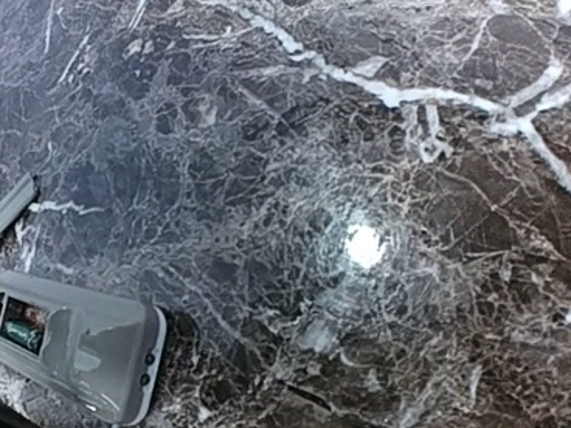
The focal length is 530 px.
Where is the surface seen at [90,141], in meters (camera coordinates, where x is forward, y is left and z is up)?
(0.278, 0.107, 0.041)

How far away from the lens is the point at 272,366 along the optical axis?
0.556 ft

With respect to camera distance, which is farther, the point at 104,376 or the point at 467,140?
the point at 104,376

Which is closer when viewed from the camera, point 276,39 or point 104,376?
point 104,376

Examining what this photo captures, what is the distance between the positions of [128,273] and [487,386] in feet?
0.515

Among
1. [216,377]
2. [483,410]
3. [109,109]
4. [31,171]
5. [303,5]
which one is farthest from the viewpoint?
[31,171]

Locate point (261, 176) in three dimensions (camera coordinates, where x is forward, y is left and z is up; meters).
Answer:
(0.199, 0.009, 0.014)

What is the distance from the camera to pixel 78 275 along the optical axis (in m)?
0.246

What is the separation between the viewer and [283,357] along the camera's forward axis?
0.168m

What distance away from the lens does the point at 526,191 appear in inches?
5.59

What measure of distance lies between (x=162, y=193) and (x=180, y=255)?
3.5 cm

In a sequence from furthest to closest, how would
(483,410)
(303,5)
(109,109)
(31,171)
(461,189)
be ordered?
(31,171) > (109,109) > (303,5) > (461,189) > (483,410)

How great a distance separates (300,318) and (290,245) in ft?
0.084

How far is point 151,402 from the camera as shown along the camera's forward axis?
19.3 centimetres

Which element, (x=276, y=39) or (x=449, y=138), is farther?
(x=276, y=39)

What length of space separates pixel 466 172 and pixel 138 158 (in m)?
0.155

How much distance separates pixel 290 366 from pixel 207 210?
0.245ft

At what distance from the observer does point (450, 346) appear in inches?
5.53

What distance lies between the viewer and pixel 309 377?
16.1cm

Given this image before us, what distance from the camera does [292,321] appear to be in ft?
0.561

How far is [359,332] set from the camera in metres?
0.157

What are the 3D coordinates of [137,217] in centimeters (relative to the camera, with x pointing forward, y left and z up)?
(23.3, 6.7, -0.1)

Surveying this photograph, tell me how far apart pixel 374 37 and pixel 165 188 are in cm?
10.9
